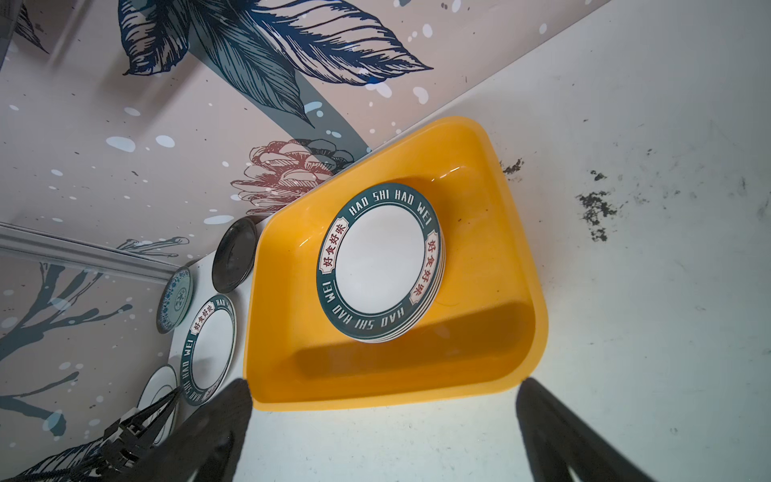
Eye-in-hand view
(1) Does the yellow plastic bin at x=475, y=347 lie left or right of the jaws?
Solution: right
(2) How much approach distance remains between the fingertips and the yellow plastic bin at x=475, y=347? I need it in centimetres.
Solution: 13.2 cm
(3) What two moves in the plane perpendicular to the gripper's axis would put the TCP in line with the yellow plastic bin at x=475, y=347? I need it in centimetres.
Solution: 9.3 cm to the right / 12.5 cm down
